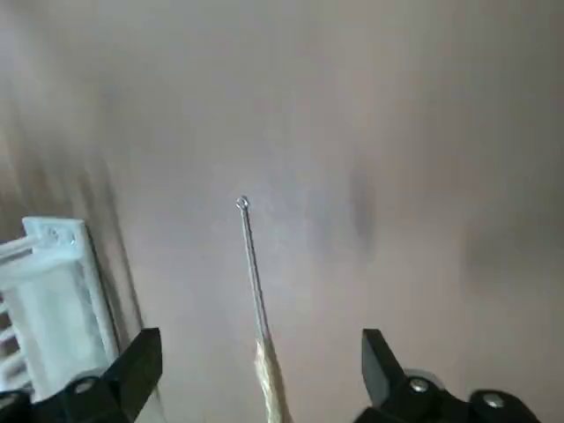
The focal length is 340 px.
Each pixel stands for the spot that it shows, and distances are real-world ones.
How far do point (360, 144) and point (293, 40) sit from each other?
0.222 feet

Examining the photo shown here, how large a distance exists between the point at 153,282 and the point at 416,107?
0.813 ft

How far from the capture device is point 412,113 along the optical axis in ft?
0.550

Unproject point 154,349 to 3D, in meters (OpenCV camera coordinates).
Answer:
(-0.050, 0.053, 0.132)

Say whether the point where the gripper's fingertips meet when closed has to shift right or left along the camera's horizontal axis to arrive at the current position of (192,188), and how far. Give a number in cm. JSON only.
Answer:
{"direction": "left", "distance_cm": 5.7}

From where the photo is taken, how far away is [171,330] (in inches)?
11.96

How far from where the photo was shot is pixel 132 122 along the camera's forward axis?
25.6 cm

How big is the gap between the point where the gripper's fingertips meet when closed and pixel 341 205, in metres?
0.084

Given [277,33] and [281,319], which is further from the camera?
[281,319]

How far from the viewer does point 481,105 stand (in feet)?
0.504

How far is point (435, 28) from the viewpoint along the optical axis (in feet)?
0.504

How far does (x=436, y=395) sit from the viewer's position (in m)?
0.093

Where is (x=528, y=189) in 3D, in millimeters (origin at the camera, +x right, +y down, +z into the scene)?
(112, -11, 154)

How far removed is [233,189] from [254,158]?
0.090 ft

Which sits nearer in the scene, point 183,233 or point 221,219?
point 221,219

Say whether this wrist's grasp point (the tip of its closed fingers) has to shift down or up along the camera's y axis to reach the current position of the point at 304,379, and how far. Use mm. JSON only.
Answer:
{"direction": "down", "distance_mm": 67}

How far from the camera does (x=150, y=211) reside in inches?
10.78

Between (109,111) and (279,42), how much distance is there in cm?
15.4

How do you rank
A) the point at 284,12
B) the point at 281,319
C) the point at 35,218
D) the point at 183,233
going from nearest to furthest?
the point at 284,12 → the point at 281,319 → the point at 183,233 → the point at 35,218

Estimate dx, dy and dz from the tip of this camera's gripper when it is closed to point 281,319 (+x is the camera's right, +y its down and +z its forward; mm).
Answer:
(7, 21, 86)

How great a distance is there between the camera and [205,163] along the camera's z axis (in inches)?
9.26

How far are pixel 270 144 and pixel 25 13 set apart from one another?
9.75 inches

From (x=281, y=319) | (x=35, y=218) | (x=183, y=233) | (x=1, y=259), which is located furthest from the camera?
(x=35, y=218)

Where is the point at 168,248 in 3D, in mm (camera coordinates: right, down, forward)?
(-93, 28, 276)

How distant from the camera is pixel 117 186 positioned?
0.284m

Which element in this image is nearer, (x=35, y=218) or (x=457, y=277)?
(x=457, y=277)

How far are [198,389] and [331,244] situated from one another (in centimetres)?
20.6
